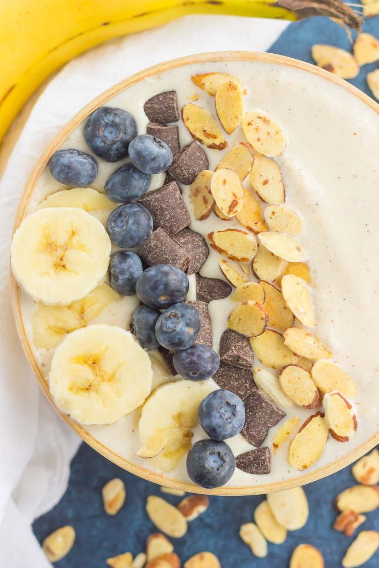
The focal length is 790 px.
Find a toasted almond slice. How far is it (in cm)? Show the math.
Pixel: (230, 105)
Endpoints: (229, 80), (230, 133)
Size in pixels = √((230 - 229)² + (133 - 80)²) = 53 px
Physical size ≈ 1.6 cm
Distance = focal length · physical size / size in pixels = 790 · 1.6 / 53 = 23.8 cm
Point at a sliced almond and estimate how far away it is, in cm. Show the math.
Pixel: (308, 443)
Endpoints: (296, 468), (322, 416)
Size in pixels = √((322 - 296)² + (468 - 416)²) = 58 px
Physical size ≈ 1.8 cm
Distance = focal length · physical size / size in pixels = 790 · 1.8 / 58 = 24.5 cm
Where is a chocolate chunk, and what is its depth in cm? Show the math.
Pixel: (259, 417)
Endpoints: (254, 445), (264, 395)
Size in pixels = √((264 - 254)² + (445 - 395)²) = 51 px
Physical size ≈ 1.6 cm
Distance = focal length · physical size / size in pixels = 790 · 1.6 / 51 = 24.8 cm
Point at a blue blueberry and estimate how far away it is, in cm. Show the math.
Pixel: (110, 133)
Endpoints: (108, 161), (112, 107)
Size in pixels = √((112 - 108)² + (161 - 107)²) = 54 px
Physical size ≈ 1.6 cm
Distance = focal length · physical size / size in pixels = 790 · 1.6 / 54 = 23.4 cm
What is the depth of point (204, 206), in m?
0.241
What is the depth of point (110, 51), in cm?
27.1
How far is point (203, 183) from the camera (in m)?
0.240
